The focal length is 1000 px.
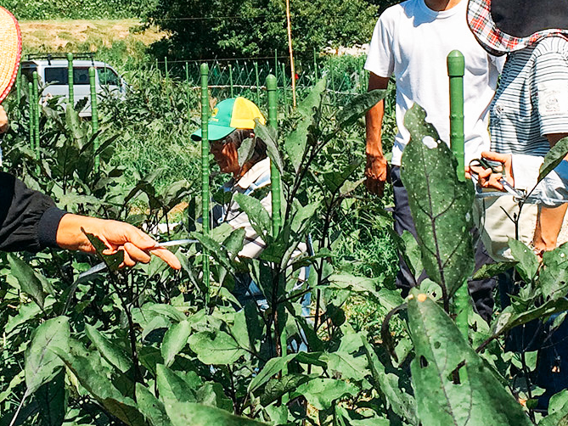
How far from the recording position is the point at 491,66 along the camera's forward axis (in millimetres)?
3539

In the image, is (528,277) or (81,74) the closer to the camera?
(528,277)

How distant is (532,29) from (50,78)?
11.9 meters

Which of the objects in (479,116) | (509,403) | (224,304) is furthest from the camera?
(479,116)

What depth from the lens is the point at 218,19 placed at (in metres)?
17.9

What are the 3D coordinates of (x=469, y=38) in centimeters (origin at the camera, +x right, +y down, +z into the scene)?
(66, -62, 355)

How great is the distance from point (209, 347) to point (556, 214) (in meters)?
1.80

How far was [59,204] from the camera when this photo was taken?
277cm

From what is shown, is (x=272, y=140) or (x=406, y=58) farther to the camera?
(x=406, y=58)

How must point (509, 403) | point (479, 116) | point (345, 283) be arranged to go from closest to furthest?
point (509, 403) < point (345, 283) < point (479, 116)

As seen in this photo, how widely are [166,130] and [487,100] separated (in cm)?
698

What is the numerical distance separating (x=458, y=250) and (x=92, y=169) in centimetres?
223

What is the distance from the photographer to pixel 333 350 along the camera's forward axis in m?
1.62

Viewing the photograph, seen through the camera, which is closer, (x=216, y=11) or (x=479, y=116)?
(x=479, y=116)

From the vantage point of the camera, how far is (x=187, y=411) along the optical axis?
2.49ft

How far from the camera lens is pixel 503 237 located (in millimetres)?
3203

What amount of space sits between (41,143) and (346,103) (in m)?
2.82

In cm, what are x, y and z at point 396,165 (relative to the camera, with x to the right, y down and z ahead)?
(41, -17, 367)

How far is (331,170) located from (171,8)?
17100 mm

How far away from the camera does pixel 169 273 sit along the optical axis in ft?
8.70

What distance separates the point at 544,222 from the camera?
10.2ft

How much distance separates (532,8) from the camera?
3264mm

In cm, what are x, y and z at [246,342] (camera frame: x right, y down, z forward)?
(-6, 21, 163)
